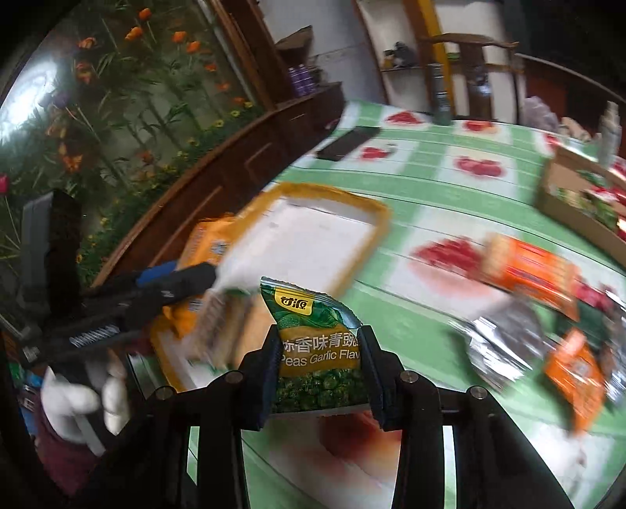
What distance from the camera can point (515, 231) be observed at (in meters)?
0.21

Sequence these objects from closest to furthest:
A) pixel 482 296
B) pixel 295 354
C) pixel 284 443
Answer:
1. pixel 295 354
2. pixel 284 443
3. pixel 482 296

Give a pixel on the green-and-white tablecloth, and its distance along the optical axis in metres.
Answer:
(430, 188), 0.303 metres

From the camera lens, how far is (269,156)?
1243 millimetres

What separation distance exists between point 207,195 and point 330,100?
1032 mm

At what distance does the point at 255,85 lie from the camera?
1031 mm

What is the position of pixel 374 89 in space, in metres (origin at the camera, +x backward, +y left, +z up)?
(-1.274, -0.379, 1.230)

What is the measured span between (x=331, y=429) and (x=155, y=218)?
1013 millimetres

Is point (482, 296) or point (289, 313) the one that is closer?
point (289, 313)

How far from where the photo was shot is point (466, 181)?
29.0 cm

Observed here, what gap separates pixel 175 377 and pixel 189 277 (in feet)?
0.47

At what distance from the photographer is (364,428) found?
0.16 metres

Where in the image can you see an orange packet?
[528,270]

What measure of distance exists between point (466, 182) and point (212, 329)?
15.43 inches

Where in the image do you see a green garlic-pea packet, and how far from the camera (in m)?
(315, 341), 0.115 m

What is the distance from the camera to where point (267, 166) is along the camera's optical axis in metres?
1.25

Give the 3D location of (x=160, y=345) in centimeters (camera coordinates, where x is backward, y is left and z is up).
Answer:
(-24.7, 20.2, -9.6)

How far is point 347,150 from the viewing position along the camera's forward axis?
0.45m

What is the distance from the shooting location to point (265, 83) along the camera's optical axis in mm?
1070

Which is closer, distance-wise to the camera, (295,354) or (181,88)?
(295,354)
